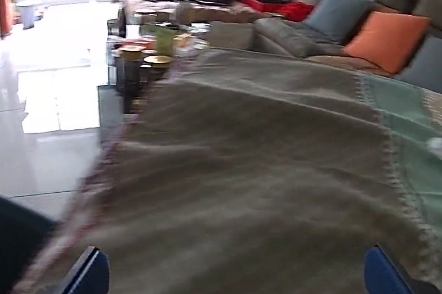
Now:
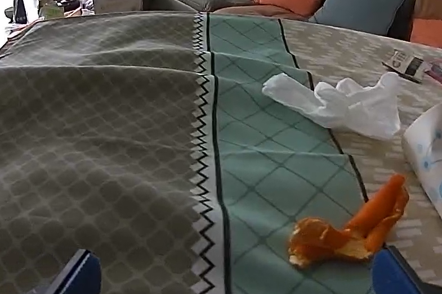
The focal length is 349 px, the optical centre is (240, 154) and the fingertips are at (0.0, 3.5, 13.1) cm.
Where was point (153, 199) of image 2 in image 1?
[395, 219]
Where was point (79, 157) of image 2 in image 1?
[327, 180]
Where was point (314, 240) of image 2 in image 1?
out of view
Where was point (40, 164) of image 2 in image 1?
[298, 180]
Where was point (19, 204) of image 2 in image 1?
[295, 210]
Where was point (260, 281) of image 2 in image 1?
out of view
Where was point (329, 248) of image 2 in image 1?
out of view
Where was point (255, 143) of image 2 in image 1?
[434, 188]
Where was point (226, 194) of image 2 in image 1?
[429, 220]
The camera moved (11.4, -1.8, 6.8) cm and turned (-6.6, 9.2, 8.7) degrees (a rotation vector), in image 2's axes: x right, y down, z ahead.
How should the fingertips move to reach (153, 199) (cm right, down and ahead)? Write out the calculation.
Same point in image 1: (395, 219)
Lens distortion: too large to triangulate
Estimated depth ≈ 16.7 cm
Right of the camera = (x - centre x) * depth / focal length = (153 - 240) * 16.7 / 349 = -4.2 cm
Down from the camera = (y - centre y) * depth / focal length = (199 - 154) * 16.7 / 349 = 2.2 cm
From the fingertips = (right, down, depth) - fingertips = (-4.2, 2.2, 16.7) - (0.0, 3.5, 13.1) = (-4.2, -1.3, 3.6) cm
Between the fingers? no
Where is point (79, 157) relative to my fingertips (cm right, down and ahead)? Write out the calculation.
Same point in image 1: (327, 180)
Lens distortion: too large to triangulate
Estimated depth ≈ 18.1 cm
Right of the camera ≈ -9.0 cm
Down from the camera ≈ 0.2 cm
From the fingertips = (right, down, depth) - fingertips = (-9.0, 0.2, 18.1) - (0.0, 3.5, 13.1) = (-9.0, -3.3, 5.0) cm
Between the fingers? no
